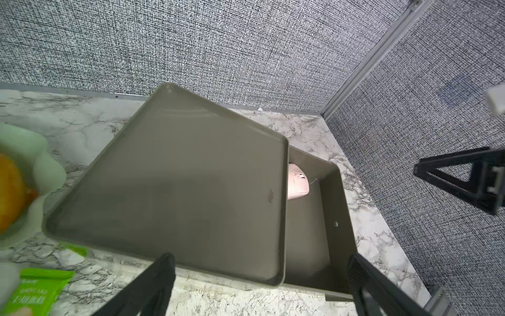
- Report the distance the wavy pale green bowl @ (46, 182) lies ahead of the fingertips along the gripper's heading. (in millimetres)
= 161
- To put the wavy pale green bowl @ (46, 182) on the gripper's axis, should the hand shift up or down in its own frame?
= down
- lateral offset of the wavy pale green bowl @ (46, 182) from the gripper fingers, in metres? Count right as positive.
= -0.317
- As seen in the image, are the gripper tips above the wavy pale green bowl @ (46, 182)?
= no
